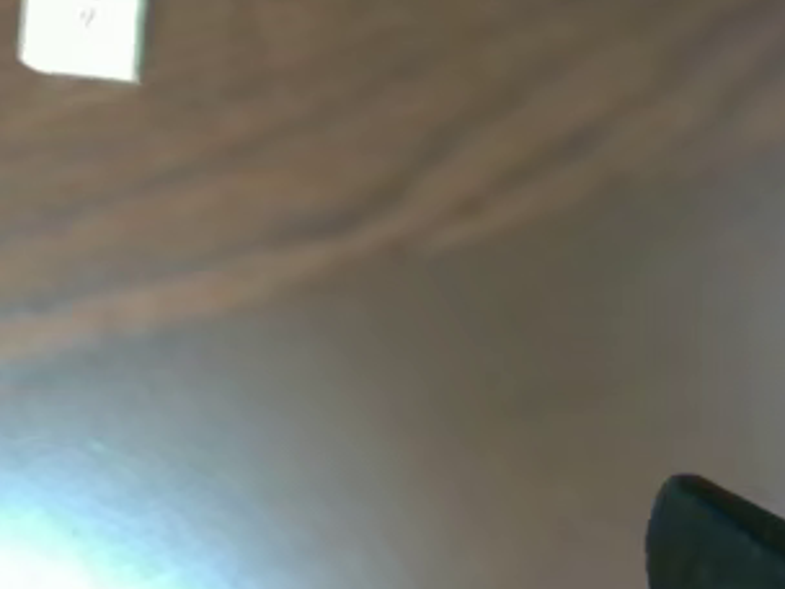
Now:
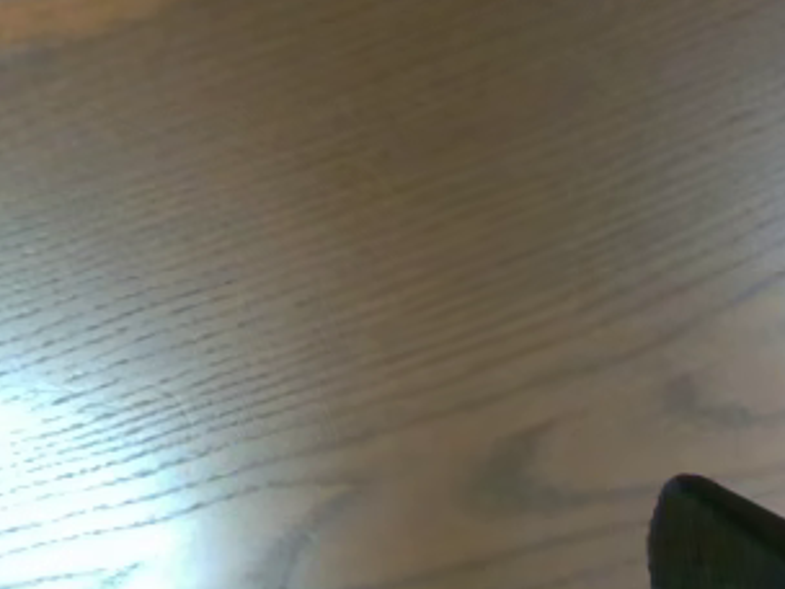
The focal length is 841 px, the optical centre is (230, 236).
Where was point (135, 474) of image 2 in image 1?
out of view
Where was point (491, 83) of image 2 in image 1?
[588, 346]
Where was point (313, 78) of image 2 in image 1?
[417, 347]
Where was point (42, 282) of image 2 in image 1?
[164, 543]
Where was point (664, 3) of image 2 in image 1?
[751, 265]
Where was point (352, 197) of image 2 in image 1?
[459, 457]
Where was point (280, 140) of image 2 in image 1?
[387, 405]
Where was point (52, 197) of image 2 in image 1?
[176, 463]
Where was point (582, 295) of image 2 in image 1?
hidden
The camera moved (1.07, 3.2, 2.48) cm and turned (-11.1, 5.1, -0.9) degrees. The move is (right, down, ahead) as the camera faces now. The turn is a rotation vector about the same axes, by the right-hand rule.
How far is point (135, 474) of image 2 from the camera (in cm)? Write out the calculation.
In image 1: out of view, so can't triangulate
Depth ≈ 29.2 cm
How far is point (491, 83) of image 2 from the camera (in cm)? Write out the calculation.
In image 1: (588, 346)
Lens distortion: small
Without the rotation = (588, 346) rotated by (11.1, -5.1, 0.9) degrees = (500, 186)
Shift in y = 186 - 83 = 103 px
Pixels from centre = 186 - 236 = -50 px
Depth = (focal length · move down - pixels from centre · move ahead) / shift = (841 · 3.2 - (-50) · 2.48) / 103 = (2691.2 - (-124)) / 103 = 2815.2 / 103 = 27.3 cm
